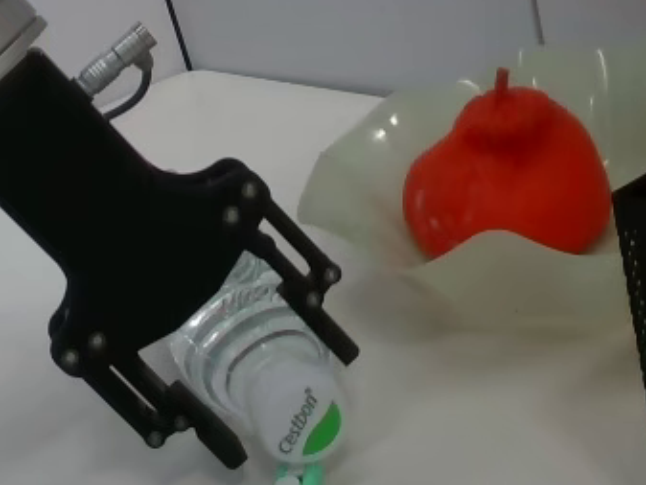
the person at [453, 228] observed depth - No person in this image
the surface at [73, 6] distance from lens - 35.7 inches
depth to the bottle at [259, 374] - 15.2 inches
